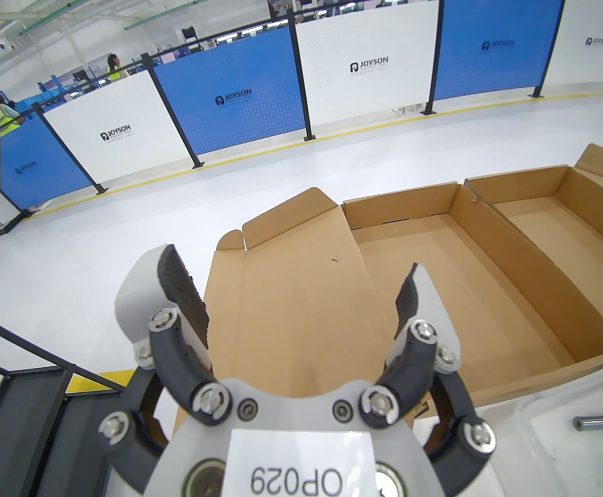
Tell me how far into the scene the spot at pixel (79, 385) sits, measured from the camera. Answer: 1018 mm
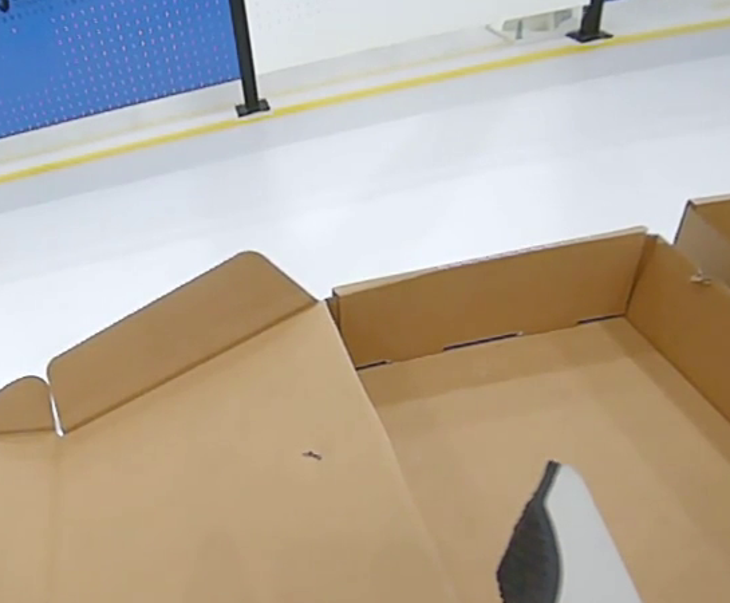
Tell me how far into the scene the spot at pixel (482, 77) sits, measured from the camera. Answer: 2895 mm
